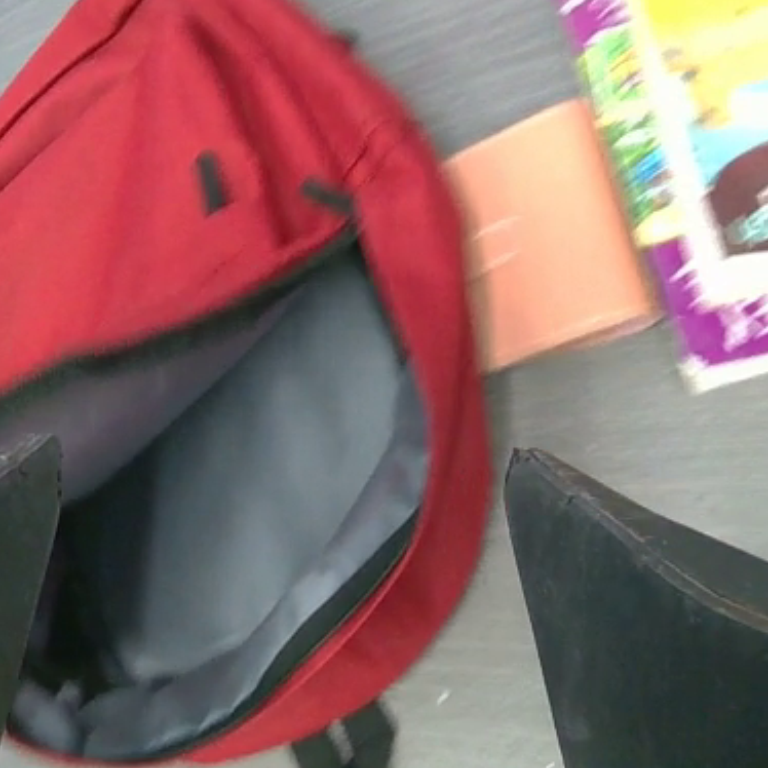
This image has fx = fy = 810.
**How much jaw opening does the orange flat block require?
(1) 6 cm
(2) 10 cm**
1

